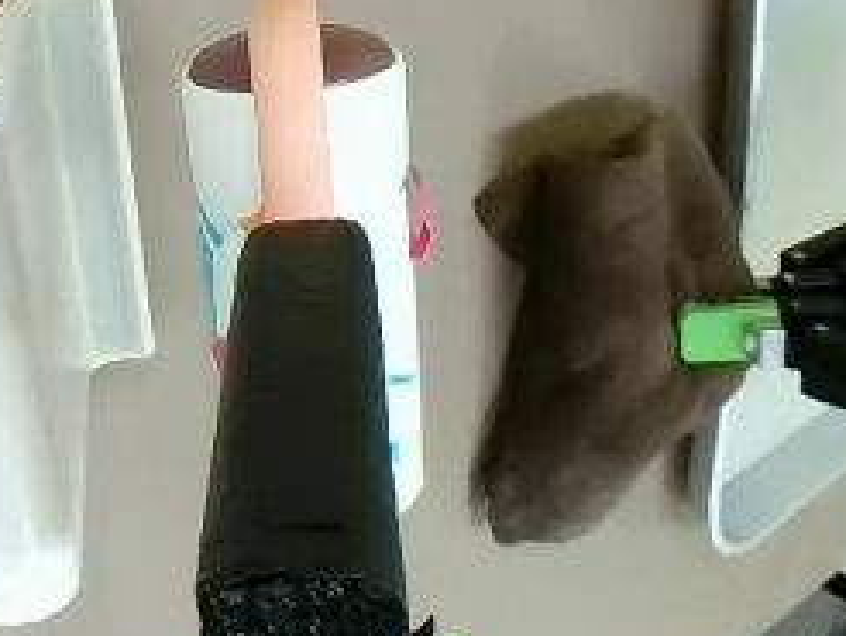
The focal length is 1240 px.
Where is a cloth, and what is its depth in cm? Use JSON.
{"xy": [610, 211], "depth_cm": 42.2}
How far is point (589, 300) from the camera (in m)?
0.433
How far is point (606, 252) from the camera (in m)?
0.426
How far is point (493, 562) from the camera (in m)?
0.523
